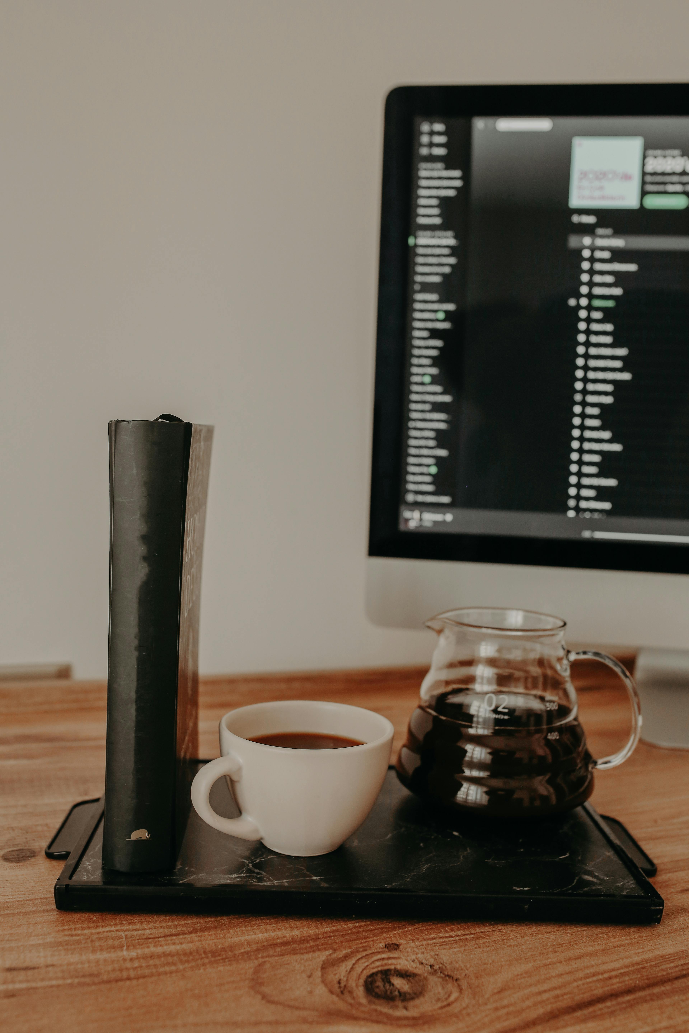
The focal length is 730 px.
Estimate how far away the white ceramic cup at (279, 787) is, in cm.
36.6
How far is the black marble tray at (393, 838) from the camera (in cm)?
36.4
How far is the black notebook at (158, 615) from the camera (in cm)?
35.2
